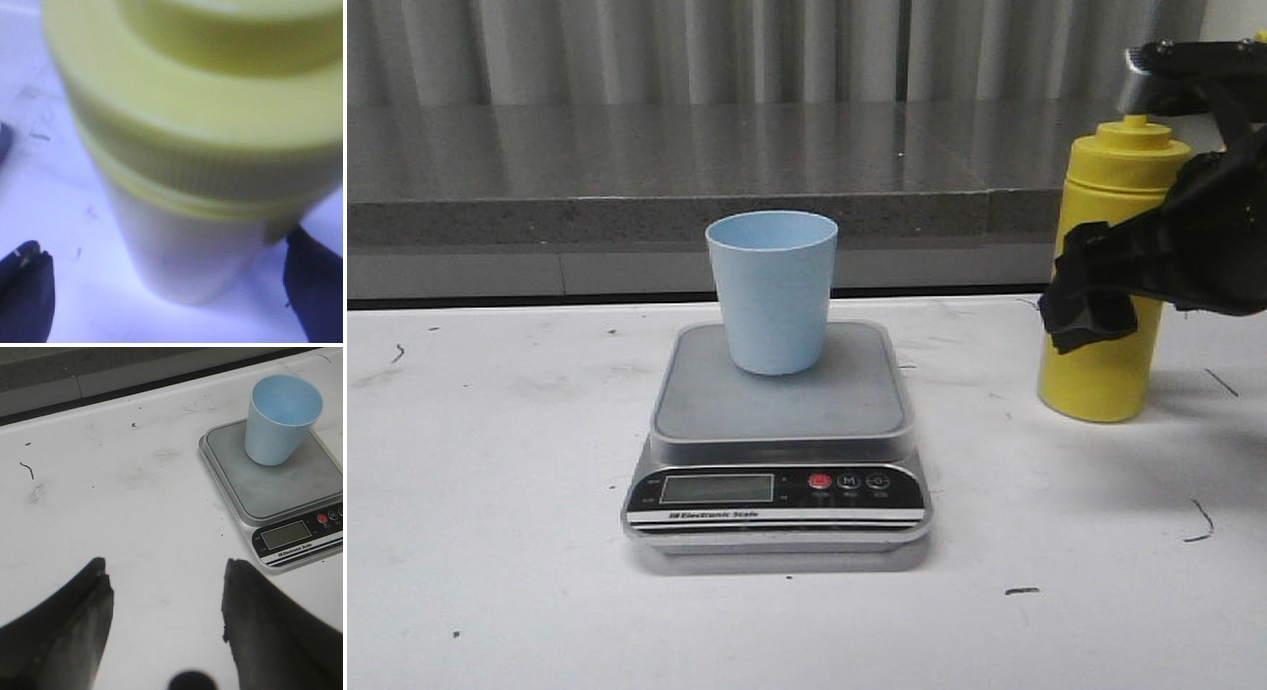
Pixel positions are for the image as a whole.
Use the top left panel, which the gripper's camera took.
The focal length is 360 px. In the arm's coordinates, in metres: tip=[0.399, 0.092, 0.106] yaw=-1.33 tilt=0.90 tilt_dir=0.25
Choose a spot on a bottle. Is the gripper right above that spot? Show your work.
Bottle: at (219, 145)
Where the gripper would land: (168, 264)
Error right in the image ≈ 0.010 m
Error up in the image ≈ 0.004 m
Image right, in the arm's axes = (cos(yaw), sin(yaw)) = (cos(-1.33), sin(-1.33)) = (0.238, -0.971)
Image up, in the arm's axes = (-sin(yaw), cos(yaw)) = (0.971, 0.238)
Move = error right * image right + error up * image up = 0.010 * (0.238, -0.971) + 0.004 * (0.971, 0.238) = (0.006, -0.009) m
Goal = tip + move = (0.399, 0.092) + (0.006, -0.009) = (0.405, 0.083) m
Length of the move = sqrt(0.006^2 + (-0.009)^2) = 0.011 m
Lined up (within 0.02 m)? 0.011 < 0.02, so yes
